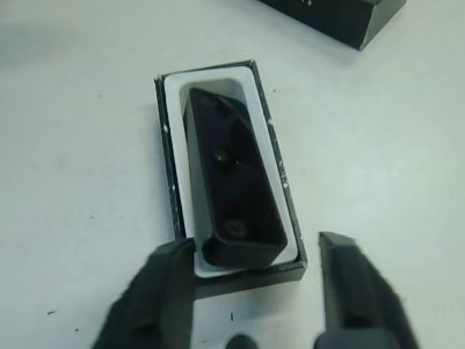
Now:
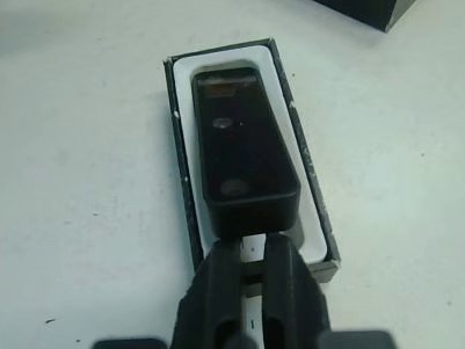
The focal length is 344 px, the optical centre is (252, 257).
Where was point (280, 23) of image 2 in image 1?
[263, 41]
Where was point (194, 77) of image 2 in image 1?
[183, 92]
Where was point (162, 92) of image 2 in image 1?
[153, 104]
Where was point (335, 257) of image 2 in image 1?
[303, 259]
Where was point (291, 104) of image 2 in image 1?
[269, 122]
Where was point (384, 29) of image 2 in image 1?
[358, 48]
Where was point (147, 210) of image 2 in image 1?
[139, 213]
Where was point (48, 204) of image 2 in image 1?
[48, 207]
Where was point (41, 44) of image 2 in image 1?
[40, 56]
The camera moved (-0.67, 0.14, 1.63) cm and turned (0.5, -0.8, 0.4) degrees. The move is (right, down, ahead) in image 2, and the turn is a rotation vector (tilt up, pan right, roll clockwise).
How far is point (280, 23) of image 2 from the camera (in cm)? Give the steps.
Match in image 1: (263, 41)
Lens distortion: small
With the camera's turn undone = (263, 41) rotated by (-0.5, 0.8, -0.4) degrees = (266, 45)
Shift in y = 45 − 23 = 22 px
Pixels from centre = 45 − 257 = -212 px
Depth = (focal length × move down − pixels from centre × move ahead) ÷ shift = (344 × 0.14 − (-212) × 1.63) ÷ 22 = (48.16 − (-345.56)) ÷ 22 = 393.72 ÷ 22 = 17.9 cm
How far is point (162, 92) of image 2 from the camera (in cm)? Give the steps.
Match in image 1: (153, 104)
Lens distortion: small
With the camera's turn undone = (153, 104) rotated by (-0.5, 0.8, -0.4) degrees = (158, 109)
Shift in y = 109 − 92 = 17 px
Pixels from centre = 109 − 257 = -148 px
Depth = (focal length × move down − pixels from centre × move ahead) ÷ shift = (344 × 0.14 − (-148) × 1.63) ÷ 17 = (48.16 − (-241.24)) ÷ 17 = 289.4 ÷ 17 = 17.0 cm
